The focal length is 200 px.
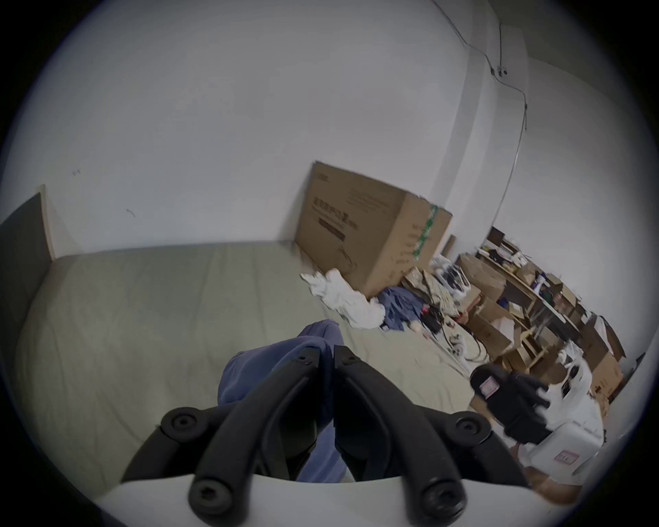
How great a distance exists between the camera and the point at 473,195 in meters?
2.091

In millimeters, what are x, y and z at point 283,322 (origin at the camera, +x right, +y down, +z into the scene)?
(-146, 186, 594)

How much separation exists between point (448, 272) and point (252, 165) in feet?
4.298

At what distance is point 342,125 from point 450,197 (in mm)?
1514

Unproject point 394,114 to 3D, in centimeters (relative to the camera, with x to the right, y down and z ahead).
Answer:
(45.1, -103.4, 104.0)

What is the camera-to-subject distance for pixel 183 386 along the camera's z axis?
0.301 metres

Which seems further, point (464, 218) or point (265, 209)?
point (464, 218)

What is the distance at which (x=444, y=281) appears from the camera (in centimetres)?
105.5

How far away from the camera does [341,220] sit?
2.803ft

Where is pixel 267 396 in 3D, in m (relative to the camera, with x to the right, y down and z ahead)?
(-0.023, 0.050, 0.060)

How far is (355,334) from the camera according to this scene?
2.100ft

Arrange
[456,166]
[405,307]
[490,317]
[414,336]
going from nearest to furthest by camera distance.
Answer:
[414,336], [405,307], [490,317], [456,166]

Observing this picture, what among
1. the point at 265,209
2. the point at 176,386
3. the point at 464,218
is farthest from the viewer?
the point at 464,218

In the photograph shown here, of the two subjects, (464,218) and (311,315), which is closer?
(311,315)

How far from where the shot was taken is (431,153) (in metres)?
1.476

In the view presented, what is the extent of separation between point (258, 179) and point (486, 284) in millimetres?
1750

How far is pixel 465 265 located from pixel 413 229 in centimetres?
104.4

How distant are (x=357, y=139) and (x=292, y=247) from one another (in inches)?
30.35

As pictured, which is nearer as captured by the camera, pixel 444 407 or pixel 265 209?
pixel 444 407

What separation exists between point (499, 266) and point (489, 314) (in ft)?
3.074

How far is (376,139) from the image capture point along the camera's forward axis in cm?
109.8

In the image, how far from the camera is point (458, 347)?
0.653 meters

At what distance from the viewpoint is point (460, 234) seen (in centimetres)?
231.3
